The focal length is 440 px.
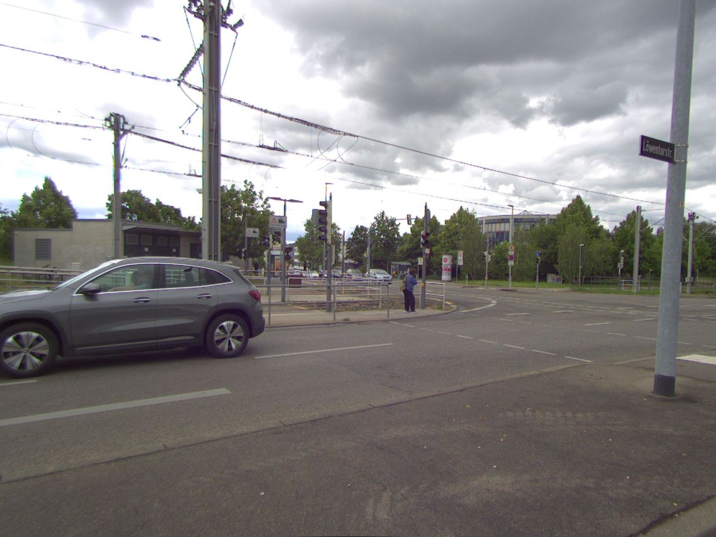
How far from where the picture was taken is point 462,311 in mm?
15462

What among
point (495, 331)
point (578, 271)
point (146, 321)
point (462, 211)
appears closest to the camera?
point (146, 321)

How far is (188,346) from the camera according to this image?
25.3ft

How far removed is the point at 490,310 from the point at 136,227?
22.4m

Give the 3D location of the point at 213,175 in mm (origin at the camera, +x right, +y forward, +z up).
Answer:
(-3683, 11199, 2277)

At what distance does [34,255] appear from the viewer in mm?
28248

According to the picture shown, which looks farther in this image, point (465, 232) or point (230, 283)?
point (465, 232)

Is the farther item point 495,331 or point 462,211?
point 462,211

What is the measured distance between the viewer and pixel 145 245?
93.5 ft

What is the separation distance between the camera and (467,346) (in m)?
8.45

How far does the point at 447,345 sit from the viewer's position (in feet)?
28.4

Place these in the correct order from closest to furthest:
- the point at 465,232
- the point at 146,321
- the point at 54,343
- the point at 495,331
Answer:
the point at 54,343, the point at 146,321, the point at 495,331, the point at 465,232

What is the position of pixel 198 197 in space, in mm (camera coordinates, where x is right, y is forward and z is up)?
(-3963, 10865, 1686)

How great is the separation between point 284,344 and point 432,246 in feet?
230

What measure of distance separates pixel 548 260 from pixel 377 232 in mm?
27628

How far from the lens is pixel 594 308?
17690mm

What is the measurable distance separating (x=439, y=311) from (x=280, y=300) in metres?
8.56

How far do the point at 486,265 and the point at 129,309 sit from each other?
68.7m

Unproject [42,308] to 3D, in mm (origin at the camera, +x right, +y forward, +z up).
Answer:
(-4418, 6089, -544)

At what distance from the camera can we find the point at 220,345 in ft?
26.5

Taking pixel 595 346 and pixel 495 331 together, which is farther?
pixel 495 331

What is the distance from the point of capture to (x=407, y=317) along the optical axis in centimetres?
1325

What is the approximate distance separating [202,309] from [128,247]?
23344mm
